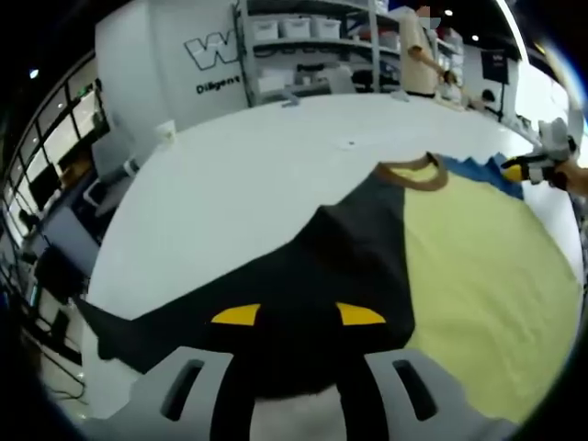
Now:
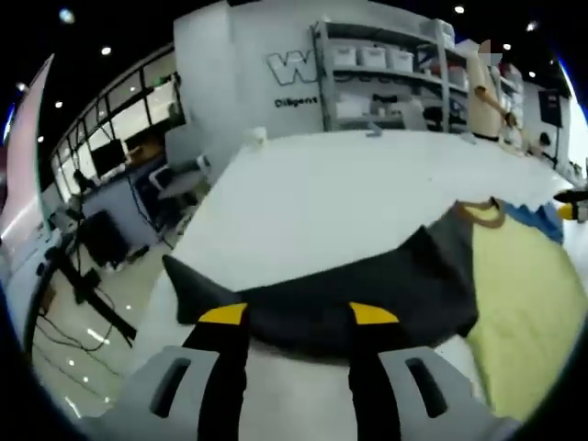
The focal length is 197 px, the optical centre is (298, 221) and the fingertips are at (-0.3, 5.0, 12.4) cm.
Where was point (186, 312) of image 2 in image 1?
[102, 348]
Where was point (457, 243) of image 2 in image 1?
[381, 219]
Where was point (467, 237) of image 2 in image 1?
[395, 207]
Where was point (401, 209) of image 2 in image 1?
[308, 185]
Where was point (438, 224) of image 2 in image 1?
[350, 198]
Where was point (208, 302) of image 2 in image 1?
[105, 337]
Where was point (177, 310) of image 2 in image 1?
[98, 348]
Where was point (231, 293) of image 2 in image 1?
[127, 322]
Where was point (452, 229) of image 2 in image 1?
[373, 201]
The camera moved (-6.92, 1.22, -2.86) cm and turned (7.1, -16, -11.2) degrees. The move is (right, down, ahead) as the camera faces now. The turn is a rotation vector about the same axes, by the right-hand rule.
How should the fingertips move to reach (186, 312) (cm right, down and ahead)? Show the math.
In image 1: (102, 348)
Lens distortion: too large to triangulate
Depth by eye ≈ 15.8 cm
Right of the camera ≈ -11.3 cm
Down from the camera ≈ 9.2 cm
Offset = (right, down, depth) − fingertips = (-11.3, 9.2, 15.8) − (-0.3, 5.0, 12.4) = (-11.0, 4.2, 3.4) cm
Between the fingers? no
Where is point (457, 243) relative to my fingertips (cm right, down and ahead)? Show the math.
In image 1: (381, 219)
Lens distortion: too large to triangulate
Depth by eye ≈ 18.3 cm
Right of the camera ≈ 19.7 cm
Down from the camera ≈ 2.8 cm
Offset = (right, down, depth) − fingertips = (19.7, 2.8, 18.3) − (-0.3, 5.0, 12.4) = (20.0, -2.2, 5.9) cm
Between the fingers? no
